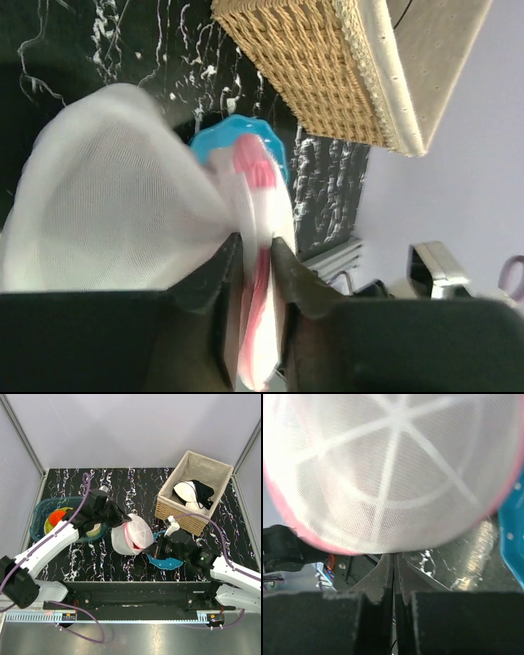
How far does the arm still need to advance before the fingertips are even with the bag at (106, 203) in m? Looks like 0.04m.
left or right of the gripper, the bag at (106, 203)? Hmm, left.
